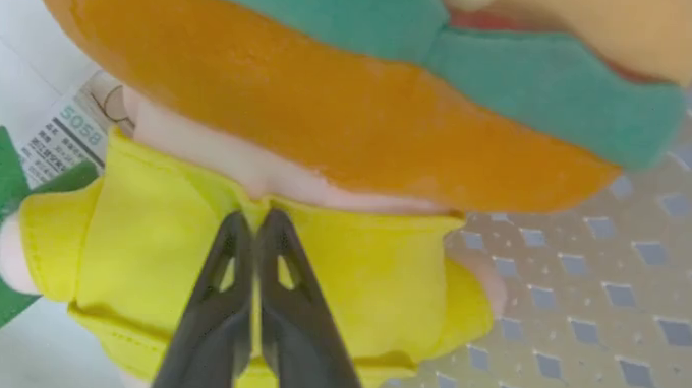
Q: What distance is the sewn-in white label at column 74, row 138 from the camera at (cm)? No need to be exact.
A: 16cm.
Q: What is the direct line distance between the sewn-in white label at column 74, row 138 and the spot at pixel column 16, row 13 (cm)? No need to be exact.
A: Somewhere around 4cm.
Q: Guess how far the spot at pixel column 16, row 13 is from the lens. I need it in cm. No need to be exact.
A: That's 15cm.
